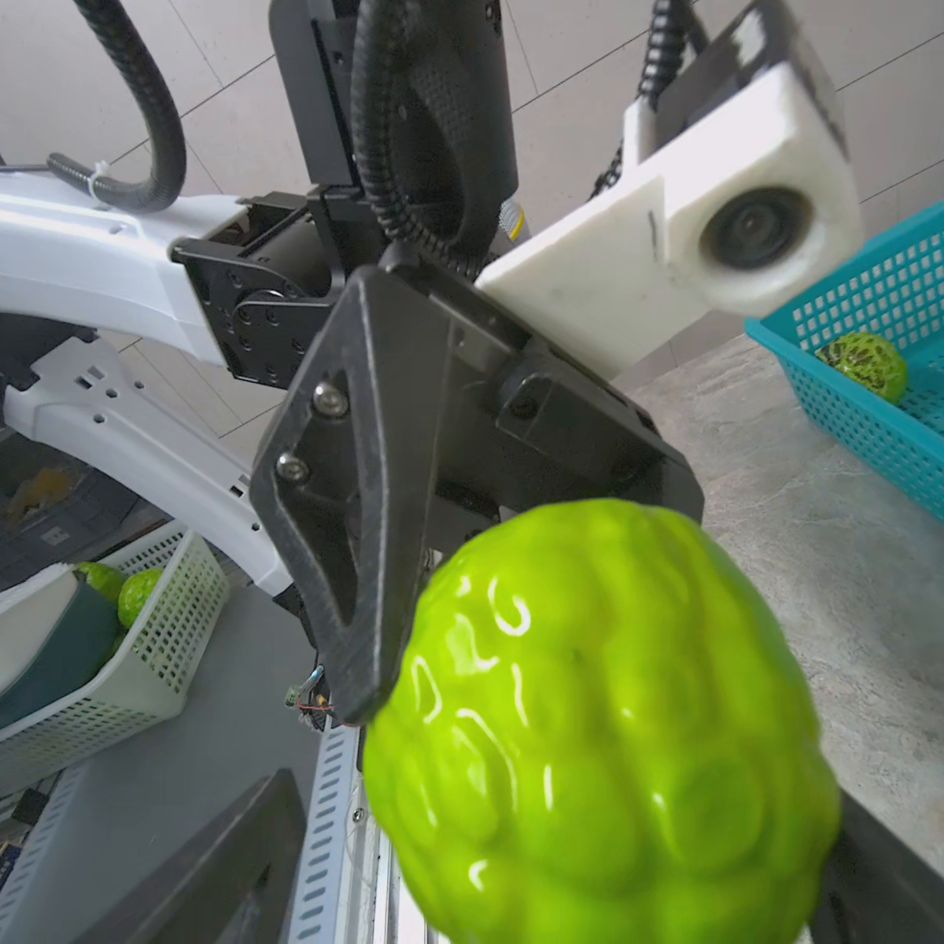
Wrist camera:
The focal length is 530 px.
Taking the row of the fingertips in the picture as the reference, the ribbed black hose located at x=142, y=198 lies above it.
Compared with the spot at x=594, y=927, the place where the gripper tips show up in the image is higher.
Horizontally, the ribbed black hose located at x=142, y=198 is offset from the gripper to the left.
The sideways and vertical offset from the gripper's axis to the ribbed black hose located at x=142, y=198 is 0.170 m to the left and 0.095 m up.
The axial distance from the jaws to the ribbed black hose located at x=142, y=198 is 0.188 m.
